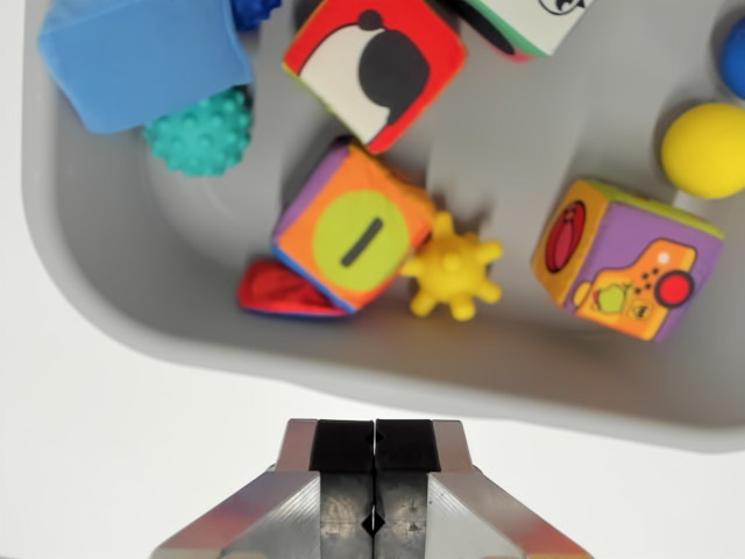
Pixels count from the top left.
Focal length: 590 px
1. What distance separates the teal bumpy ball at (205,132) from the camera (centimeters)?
Around 36.2 cm
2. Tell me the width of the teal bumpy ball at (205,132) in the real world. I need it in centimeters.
Around 6.3 cm
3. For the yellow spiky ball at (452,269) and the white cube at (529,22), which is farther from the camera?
The yellow spiky ball
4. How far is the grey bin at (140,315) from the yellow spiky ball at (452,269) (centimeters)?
Around 19.5 cm
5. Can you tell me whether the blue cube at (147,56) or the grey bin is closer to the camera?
The blue cube
